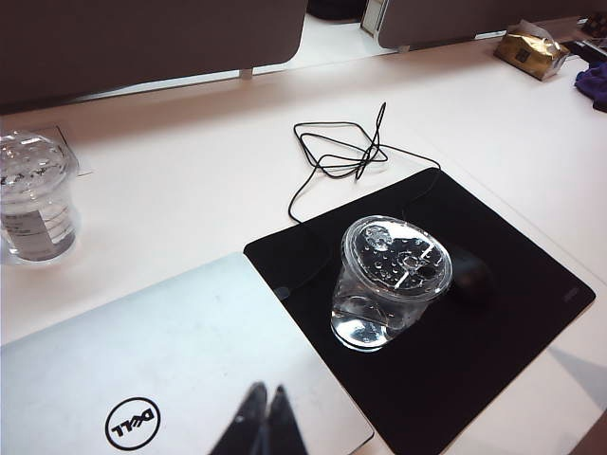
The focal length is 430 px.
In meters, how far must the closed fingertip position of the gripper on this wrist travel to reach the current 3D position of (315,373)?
0.316

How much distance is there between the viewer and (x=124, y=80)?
0.633m

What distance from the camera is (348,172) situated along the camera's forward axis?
2.106 ft

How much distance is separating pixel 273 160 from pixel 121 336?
0.330 metres

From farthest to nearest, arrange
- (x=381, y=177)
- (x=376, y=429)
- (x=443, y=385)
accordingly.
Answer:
(x=381, y=177), (x=443, y=385), (x=376, y=429)

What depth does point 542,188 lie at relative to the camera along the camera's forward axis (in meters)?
0.708

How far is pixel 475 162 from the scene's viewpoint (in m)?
0.723

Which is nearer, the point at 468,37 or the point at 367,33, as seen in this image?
the point at 367,33

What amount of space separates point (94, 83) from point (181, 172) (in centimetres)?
19.2

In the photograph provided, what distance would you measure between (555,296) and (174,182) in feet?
1.650

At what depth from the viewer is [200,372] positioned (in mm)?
376

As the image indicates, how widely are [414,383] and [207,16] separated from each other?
0.568 meters

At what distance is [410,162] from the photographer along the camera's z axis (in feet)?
2.256

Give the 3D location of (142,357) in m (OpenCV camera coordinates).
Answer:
(-0.146, 0.112, 0.375)

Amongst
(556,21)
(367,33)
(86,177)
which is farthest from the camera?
(556,21)

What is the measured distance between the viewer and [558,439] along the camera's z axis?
415mm

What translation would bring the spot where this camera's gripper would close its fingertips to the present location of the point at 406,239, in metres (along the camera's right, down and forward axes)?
(0.094, -0.028, 0.290)

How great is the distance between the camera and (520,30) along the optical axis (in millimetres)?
1024

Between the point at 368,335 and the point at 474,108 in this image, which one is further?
the point at 474,108

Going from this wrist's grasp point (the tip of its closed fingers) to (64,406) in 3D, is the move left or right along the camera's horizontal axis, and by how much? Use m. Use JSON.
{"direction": "left", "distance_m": 0.184}

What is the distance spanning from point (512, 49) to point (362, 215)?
2.396 ft

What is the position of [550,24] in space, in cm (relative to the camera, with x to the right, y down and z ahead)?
(68.0, -58.3, 122.8)

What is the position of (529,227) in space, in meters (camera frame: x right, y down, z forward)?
(0.319, -0.002, 0.632)

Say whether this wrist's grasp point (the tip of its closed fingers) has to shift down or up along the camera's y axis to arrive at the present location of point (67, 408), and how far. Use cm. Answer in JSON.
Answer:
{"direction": "down", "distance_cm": 10.2}

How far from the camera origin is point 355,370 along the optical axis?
42.1cm

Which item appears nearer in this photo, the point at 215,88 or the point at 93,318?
the point at 93,318

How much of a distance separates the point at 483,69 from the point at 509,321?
2.314 ft
